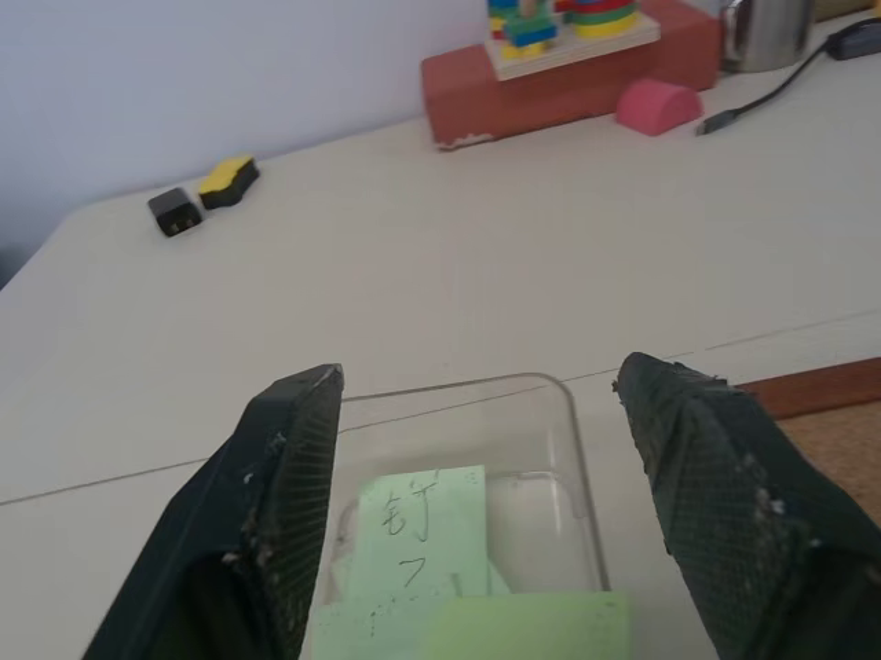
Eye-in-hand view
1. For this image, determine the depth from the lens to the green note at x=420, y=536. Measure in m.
about 0.213 m
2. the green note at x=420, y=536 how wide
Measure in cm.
about 5.2 cm
